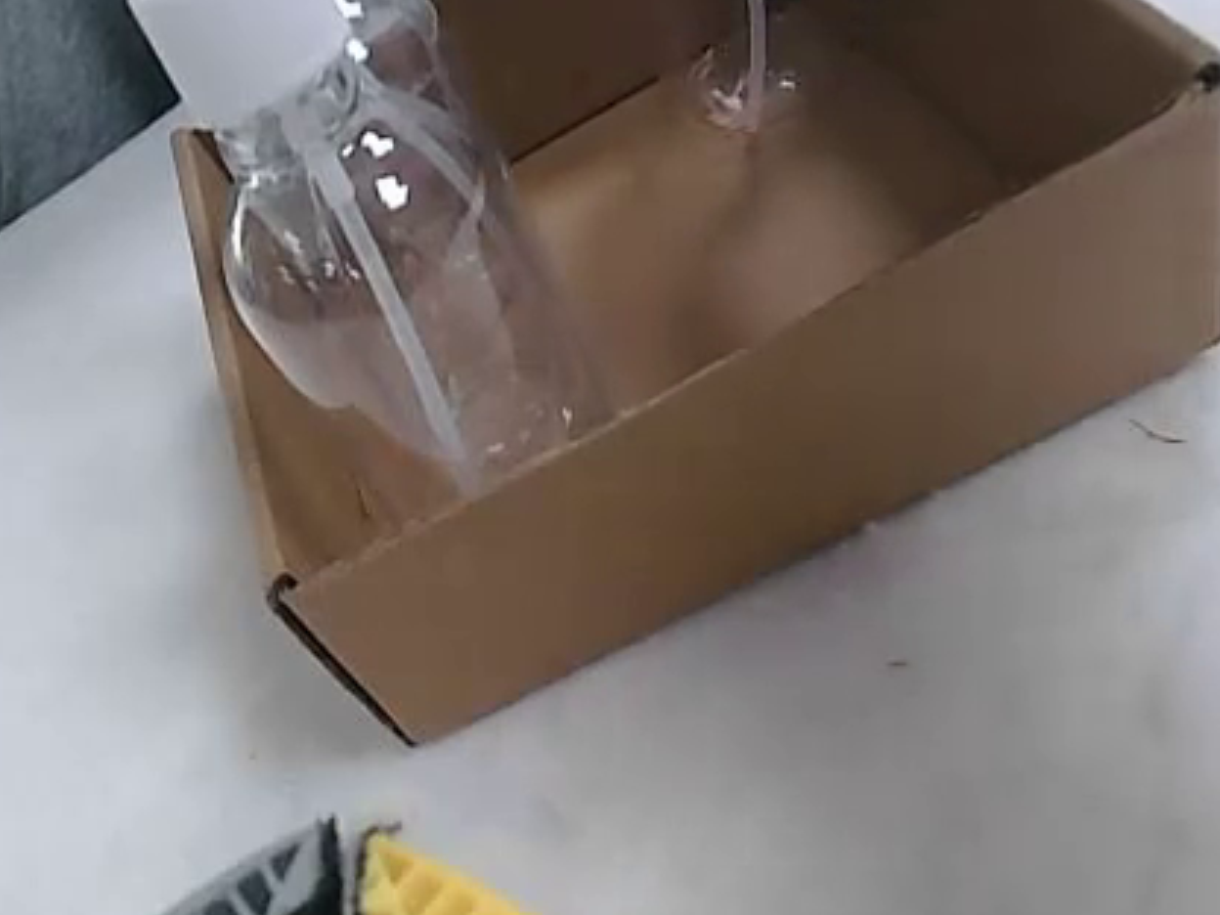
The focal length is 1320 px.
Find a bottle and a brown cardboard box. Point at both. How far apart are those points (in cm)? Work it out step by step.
Bottle: at (382, 265), depth ≈ 19.9 cm
Brown cardboard box: at (969, 241), depth ≈ 20.6 cm
Difference across the image ≈ 9.1 cm
Depth difference = 20.6 − 19.9 = 0.7 cm
Distance = √(difference across the image² + depth difference²) = √(9.1² + 0.7²) = 9.1 cm
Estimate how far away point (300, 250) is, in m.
0.197
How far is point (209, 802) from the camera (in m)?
0.266
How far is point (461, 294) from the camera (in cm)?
20.7
